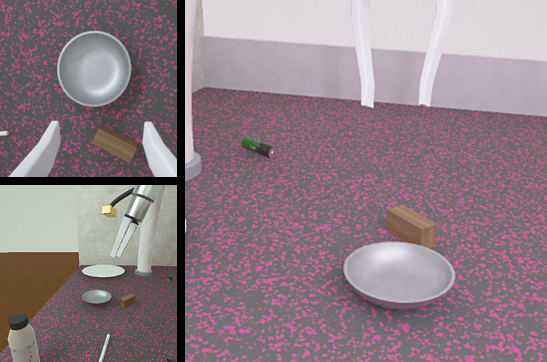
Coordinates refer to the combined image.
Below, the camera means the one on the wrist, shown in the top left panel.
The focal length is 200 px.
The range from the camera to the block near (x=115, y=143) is 10.2 inches.
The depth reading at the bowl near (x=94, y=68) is 11.4 inches.
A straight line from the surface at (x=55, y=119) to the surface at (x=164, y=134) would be 6.5 inches long.
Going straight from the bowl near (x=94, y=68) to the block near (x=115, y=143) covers 4.3 inches.
